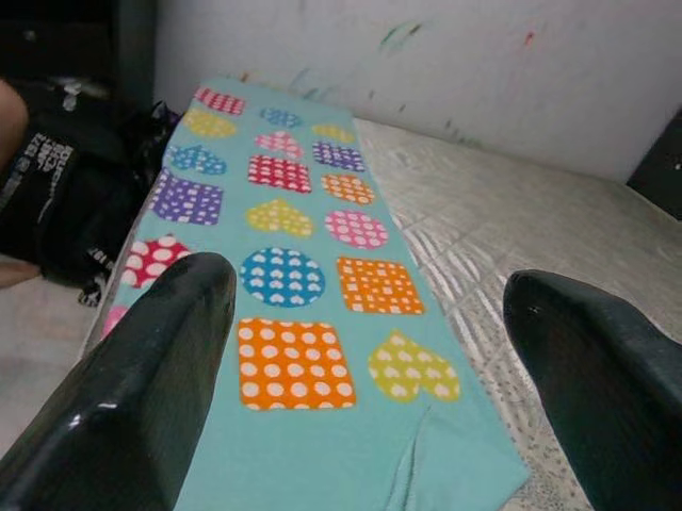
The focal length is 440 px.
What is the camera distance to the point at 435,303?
712 mm

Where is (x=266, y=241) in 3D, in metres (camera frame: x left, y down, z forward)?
(0.131, -0.020, 0.721)

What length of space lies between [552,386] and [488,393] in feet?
1.79

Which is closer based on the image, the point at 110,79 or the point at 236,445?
the point at 236,445

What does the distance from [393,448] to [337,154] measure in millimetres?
792

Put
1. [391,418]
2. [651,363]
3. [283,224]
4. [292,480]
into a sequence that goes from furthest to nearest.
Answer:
[283,224], [391,418], [292,480], [651,363]

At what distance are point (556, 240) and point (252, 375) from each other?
886 millimetres

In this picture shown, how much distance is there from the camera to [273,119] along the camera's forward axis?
45.80 inches

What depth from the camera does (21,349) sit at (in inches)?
34.75

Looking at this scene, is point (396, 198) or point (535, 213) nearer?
point (396, 198)

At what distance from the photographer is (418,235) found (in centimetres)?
89.4

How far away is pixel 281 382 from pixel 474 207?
2.562 feet

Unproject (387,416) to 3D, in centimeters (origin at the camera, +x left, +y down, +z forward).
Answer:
(-4.7, 18.8, 49.8)

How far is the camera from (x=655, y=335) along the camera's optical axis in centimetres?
6.7

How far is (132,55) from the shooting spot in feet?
3.42

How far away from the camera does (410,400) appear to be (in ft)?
1.73

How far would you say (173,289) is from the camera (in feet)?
0.26

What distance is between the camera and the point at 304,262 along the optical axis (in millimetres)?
705

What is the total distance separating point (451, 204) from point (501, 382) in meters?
0.56

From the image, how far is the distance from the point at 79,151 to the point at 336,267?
69.4 centimetres

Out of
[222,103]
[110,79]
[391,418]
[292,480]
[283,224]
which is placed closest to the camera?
[292,480]

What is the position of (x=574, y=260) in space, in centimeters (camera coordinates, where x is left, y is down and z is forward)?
(-53.7, 1.7, 101.8)

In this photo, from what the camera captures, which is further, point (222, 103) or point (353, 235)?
point (222, 103)
